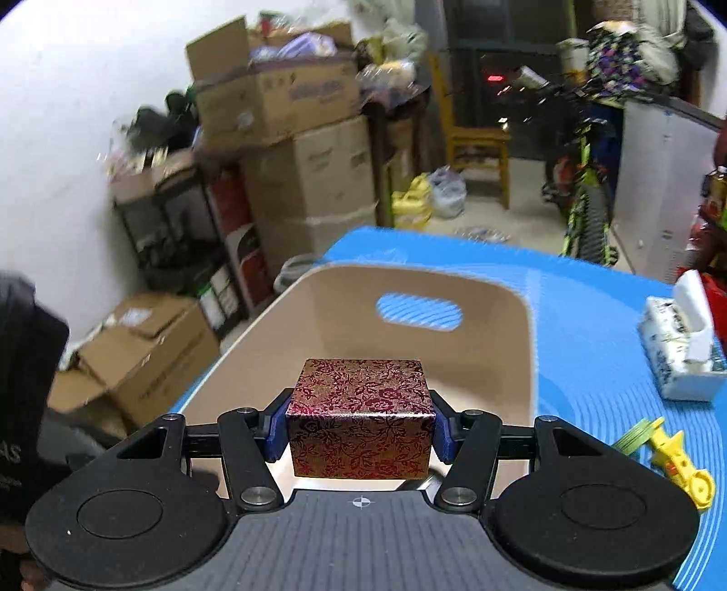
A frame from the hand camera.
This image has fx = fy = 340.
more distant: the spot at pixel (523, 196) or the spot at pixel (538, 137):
spot at pixel (538, 137)
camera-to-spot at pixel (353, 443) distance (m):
0.11
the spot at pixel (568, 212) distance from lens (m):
1.55
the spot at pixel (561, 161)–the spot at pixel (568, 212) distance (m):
0.32
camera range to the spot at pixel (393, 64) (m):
1.29
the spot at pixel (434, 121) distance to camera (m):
1.69
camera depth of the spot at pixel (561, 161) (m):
1.35
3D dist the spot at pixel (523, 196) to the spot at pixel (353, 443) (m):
2.27
